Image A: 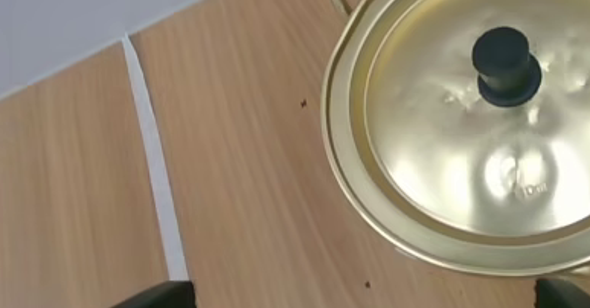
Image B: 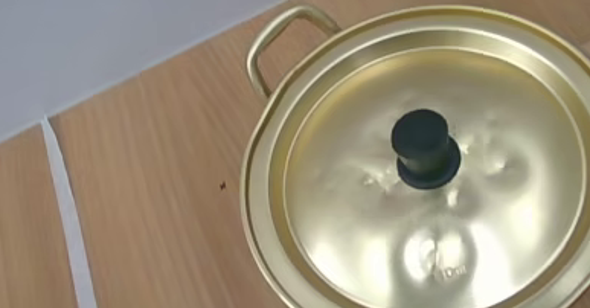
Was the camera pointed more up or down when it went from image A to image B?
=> Up
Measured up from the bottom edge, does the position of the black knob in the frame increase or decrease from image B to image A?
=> Increase
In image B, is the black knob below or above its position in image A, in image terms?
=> Below
